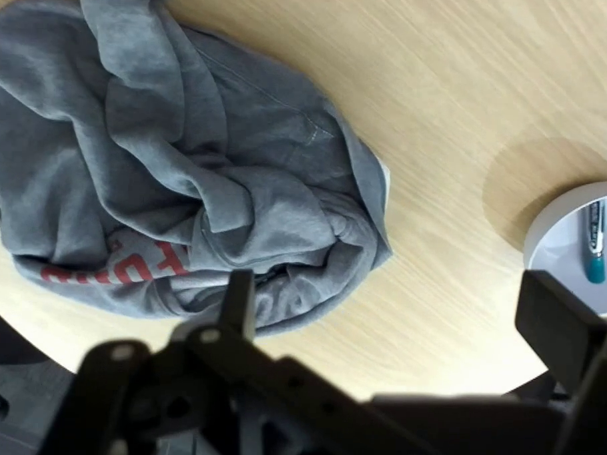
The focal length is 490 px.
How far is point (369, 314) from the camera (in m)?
0.664
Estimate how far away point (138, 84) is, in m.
0.446
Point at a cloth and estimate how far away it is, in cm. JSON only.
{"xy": [183, 170], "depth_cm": 43.6}
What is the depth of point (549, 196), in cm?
56.3
